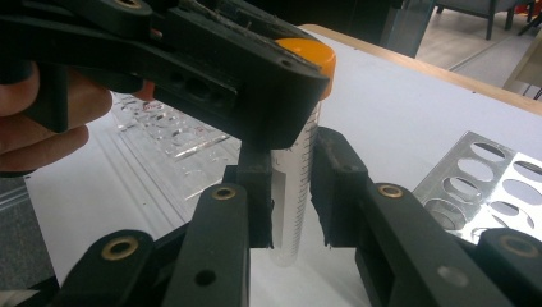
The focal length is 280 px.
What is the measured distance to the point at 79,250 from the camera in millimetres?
189

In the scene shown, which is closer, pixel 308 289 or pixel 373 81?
pixel 308 289

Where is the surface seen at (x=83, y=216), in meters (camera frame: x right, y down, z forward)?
(-0.142, 0.048, 0.210)

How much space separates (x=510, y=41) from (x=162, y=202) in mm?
3707

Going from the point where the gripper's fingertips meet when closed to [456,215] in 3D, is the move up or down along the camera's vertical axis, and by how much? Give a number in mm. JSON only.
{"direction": "down", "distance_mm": 22}

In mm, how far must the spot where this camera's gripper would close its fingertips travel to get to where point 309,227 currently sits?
113

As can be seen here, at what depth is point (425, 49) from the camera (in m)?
2.446

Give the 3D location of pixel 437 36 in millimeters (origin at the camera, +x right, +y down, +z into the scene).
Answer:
(1662, -1168, 2727)

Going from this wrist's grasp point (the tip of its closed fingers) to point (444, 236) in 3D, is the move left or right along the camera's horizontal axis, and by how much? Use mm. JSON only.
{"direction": "right", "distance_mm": 27}

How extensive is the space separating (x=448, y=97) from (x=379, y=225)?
383 mm

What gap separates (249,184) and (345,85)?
34.8cm

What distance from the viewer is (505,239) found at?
0.198ft

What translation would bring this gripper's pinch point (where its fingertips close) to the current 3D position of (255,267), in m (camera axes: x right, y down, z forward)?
(-0.019, 0.068, 0.074)

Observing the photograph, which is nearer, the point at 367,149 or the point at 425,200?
the point at 425,200

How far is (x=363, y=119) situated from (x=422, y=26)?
182.9cm

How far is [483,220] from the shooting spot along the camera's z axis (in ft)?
0.435

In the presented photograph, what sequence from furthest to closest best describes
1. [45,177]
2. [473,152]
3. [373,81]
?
[373,81]
[45,177]
[473,152]

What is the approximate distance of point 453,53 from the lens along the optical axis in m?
2.414

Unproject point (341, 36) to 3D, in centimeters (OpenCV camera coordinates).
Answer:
(15.4, -25.3, 59.3)

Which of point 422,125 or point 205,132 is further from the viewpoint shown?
point 422,125

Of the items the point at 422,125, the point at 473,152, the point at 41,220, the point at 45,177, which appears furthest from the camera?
the point at 422,125

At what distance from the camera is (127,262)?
0.053 m

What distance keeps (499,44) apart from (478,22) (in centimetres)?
74.7

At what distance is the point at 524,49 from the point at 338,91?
10.853 feet

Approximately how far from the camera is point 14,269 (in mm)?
798

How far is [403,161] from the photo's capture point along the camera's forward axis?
0.272m

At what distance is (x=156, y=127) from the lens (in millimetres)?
187
